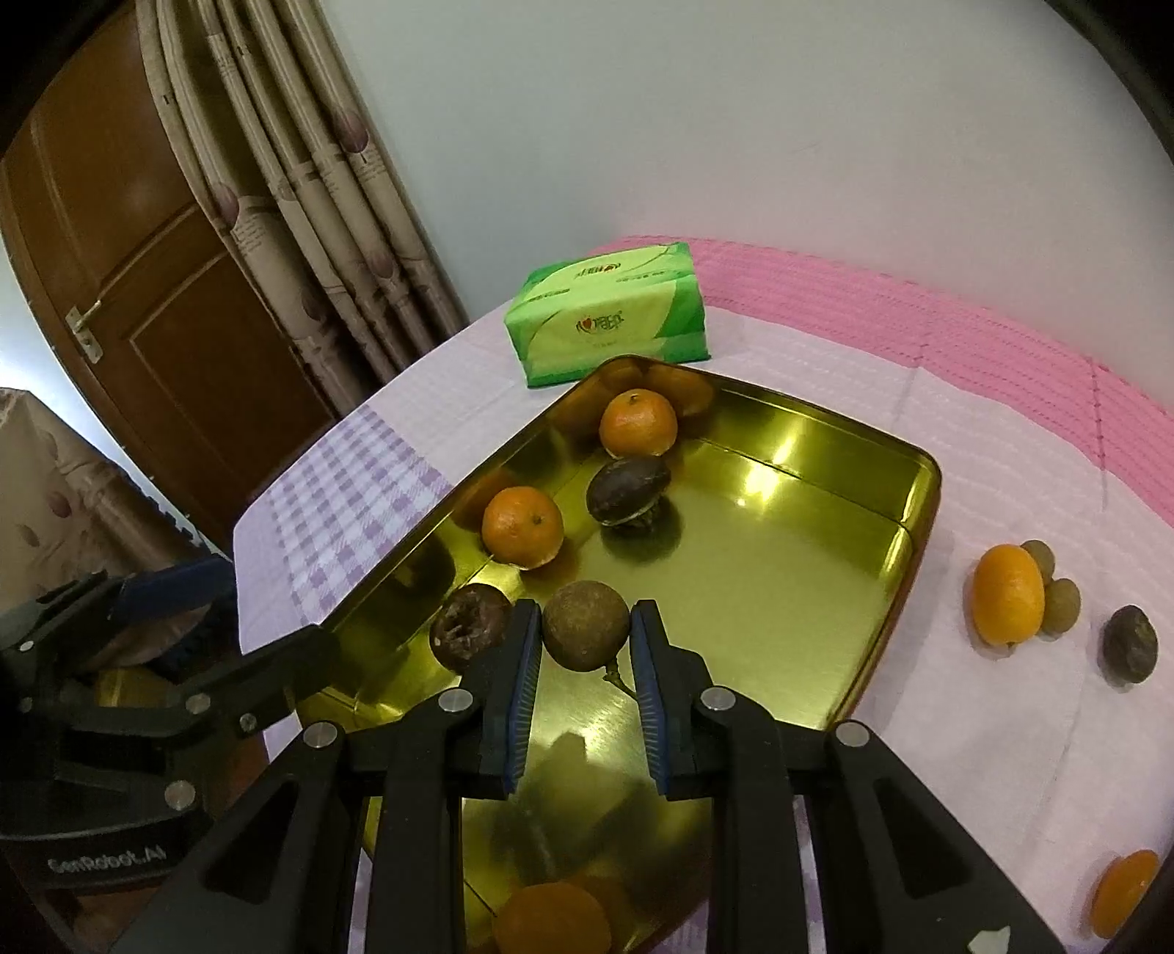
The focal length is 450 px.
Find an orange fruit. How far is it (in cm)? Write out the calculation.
Location: (523, 521)
Endpoints: (481, 528), (563, 528)
Span in pixels = 563 - 481 = 82 px
Real span ≈ 3.7 cm
Depth = focal length * real span / span in pixels = 450 * 3.7 / 82 = 20.3 cm
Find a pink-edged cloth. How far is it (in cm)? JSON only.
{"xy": [899, 339], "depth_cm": 25.0}
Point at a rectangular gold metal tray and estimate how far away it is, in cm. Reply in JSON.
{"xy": [780, 564], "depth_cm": 18.1}
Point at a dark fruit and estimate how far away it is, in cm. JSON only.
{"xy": [470, 621], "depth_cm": 18.0}
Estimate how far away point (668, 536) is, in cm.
20.8
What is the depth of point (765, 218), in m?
0.370
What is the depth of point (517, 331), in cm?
28.9
